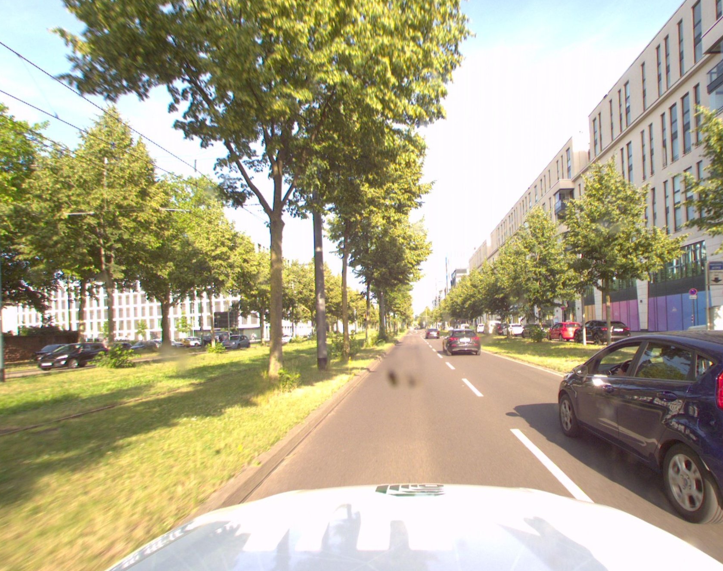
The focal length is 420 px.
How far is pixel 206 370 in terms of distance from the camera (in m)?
16.7

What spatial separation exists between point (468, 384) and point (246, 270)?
23.6 m

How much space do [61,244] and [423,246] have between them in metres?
19.0

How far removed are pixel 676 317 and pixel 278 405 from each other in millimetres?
37067

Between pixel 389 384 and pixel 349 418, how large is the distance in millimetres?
4108

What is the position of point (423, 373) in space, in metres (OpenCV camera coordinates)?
(2.12, 2.90, 13.62)

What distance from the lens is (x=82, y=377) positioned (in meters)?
16.6

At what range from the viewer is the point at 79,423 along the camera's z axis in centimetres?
723

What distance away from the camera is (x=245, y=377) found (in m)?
13.8

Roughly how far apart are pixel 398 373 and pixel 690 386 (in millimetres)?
11074

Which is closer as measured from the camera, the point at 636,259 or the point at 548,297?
the point at 636,259

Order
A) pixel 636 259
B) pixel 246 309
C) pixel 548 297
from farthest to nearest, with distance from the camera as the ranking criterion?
pixel 246 309 → pixel 548 297 → pixel 636 259

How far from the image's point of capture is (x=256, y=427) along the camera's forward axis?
19.8 ft

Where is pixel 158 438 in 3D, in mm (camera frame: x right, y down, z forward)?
(-2743, 2083, 5856)

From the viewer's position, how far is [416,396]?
8937 millimetres

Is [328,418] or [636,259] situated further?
[636,259]

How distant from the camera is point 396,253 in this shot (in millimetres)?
26998

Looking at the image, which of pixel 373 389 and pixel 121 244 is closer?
pixel 373 389

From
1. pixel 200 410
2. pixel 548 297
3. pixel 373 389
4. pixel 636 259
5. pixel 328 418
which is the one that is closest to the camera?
pixel 328 418

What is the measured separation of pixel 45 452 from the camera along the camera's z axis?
18.3 feet

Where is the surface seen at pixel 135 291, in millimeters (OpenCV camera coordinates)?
(-22113, 797, 44221)

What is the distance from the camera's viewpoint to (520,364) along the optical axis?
15193 mm

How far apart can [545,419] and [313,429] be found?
3.68 meters
